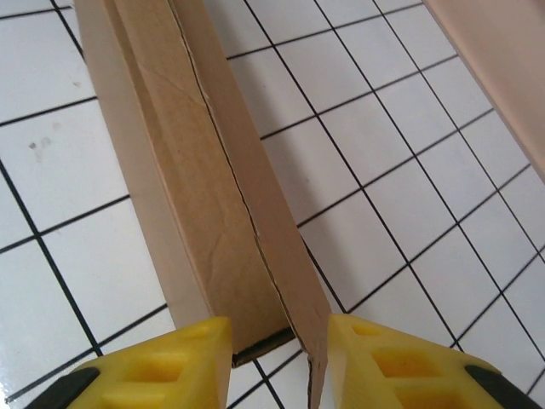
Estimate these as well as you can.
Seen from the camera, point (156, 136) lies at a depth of 15.5 cm.
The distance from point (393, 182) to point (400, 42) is 22.6 cm.
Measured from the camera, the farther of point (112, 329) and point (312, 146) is point (312, 146).
